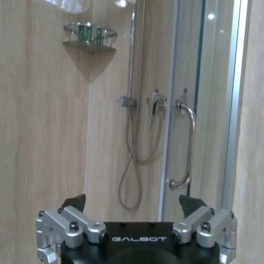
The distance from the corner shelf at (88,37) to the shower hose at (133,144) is 52.5 centimeters.
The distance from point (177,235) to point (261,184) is 69.9 centimeters.
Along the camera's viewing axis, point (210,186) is 76.9 centimeters out.
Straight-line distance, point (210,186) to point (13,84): 93.5 centimeters.
